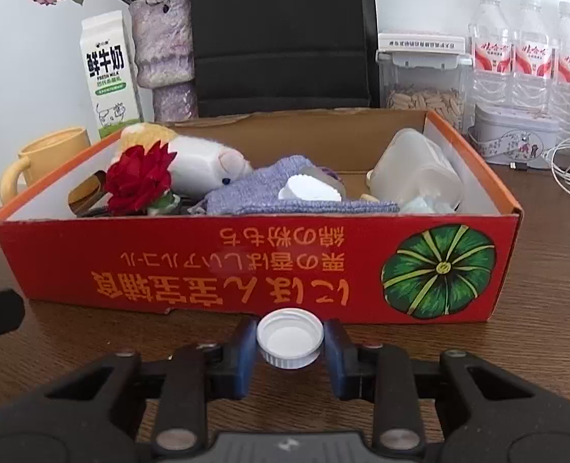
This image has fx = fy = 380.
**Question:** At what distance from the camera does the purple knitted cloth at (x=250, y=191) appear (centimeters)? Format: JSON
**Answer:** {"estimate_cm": 26.9}

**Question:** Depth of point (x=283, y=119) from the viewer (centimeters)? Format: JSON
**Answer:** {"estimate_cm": 37.3}

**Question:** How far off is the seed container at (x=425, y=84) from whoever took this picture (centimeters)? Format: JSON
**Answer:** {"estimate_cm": 42.0}

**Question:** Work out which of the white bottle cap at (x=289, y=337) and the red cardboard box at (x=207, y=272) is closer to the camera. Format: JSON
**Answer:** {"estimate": "white bottle cap"}

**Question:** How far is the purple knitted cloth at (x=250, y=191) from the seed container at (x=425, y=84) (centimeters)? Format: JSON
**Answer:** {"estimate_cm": 29.1}

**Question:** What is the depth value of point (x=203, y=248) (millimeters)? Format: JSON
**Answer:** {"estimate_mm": 187}

